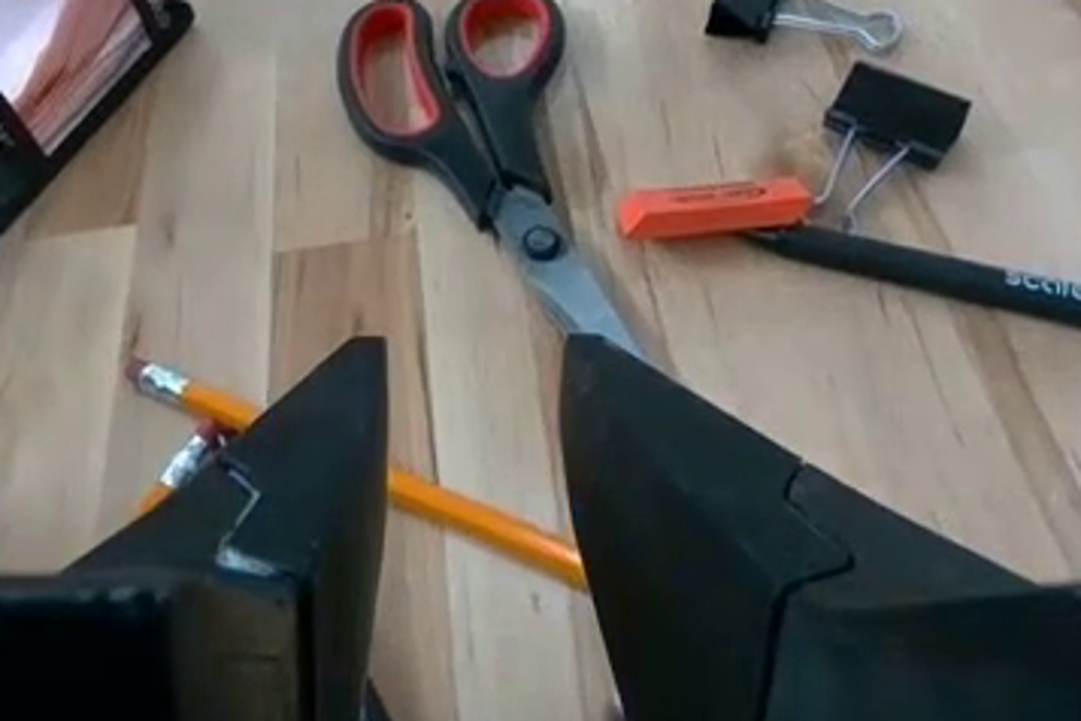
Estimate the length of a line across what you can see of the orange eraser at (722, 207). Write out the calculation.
Actual size ≈ 5.1 cm
Edges: (618, 217), (814, 200)
Apparent size = √((814 − 618)² + (217 − 200)²) = 197 px
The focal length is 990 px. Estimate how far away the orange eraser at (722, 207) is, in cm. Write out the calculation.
Distance from the camera = focal length × actual size ÷ apparent size = 990 × 5.1 ÷ 197 = 25.6 cm
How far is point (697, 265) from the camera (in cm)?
26.7
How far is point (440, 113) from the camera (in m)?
0.30
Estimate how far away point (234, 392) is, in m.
0.27
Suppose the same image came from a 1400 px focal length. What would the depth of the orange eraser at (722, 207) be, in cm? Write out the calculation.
Distance from the camera = focal length × actual size ÷ apparent size = 1400 × 5.1 ÷ 197 = 36.2 cm
